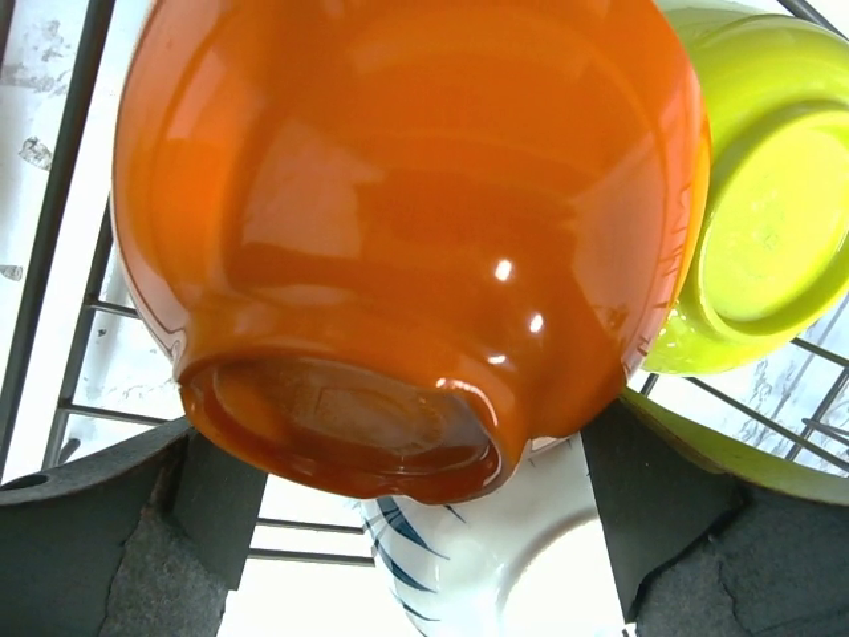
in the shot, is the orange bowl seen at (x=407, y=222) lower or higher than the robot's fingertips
higher

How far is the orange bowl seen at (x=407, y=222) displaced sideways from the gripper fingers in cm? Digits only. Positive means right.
-0.2

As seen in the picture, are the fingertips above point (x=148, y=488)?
yes

